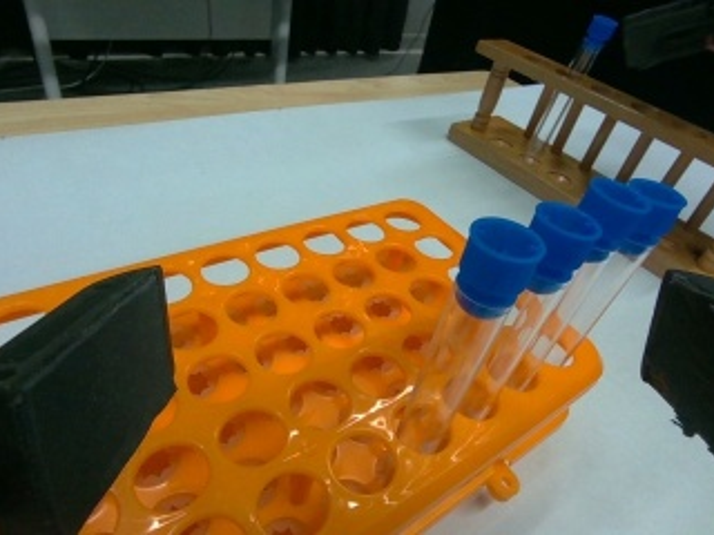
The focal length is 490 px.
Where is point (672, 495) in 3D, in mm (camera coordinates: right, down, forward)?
(132, 96, 199)

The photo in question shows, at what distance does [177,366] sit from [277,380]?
1.21 inches

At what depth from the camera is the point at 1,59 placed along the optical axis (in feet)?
5.625

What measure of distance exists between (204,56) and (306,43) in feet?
1.624

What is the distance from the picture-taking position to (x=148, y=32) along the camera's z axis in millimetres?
1549

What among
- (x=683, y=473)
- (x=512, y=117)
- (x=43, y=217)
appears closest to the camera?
(x=683, y=473)

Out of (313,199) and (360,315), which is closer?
(360,315)

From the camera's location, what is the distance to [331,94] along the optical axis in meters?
0.515

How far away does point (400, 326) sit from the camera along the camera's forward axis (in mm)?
179

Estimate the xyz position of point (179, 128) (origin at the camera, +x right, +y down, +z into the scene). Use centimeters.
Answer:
(-13.2, -10.4, 36.1)

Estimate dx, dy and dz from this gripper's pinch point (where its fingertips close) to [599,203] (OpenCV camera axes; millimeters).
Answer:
(52, -24, 11)

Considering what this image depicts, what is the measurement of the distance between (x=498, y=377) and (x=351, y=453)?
1.94 inches

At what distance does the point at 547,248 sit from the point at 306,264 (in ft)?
0.339

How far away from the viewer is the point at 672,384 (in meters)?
0.079

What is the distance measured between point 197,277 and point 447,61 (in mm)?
1448

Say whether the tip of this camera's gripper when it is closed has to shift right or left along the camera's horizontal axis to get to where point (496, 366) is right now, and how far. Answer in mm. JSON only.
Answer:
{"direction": "right", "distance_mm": 30}

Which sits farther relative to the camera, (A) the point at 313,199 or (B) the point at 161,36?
(B) the point at 161,36

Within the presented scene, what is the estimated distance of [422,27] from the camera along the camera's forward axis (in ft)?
8.688

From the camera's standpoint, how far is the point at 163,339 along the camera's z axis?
0.266 feet

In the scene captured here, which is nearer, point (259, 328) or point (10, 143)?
point (259, 328)

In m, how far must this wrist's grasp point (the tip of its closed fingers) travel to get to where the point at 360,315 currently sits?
0.066

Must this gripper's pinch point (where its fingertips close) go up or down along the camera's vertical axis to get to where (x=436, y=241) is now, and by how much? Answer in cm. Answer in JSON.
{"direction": "up", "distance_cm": 2.0}

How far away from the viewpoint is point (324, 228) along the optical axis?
8.53 inches

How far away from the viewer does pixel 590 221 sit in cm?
11.8

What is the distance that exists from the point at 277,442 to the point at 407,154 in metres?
0.301

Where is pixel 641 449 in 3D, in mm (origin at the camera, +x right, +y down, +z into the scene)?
(128, 82, 214)

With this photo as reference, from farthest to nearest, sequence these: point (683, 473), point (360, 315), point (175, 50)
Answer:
point (175, 50) > point (683, 473) > point (360, 315)
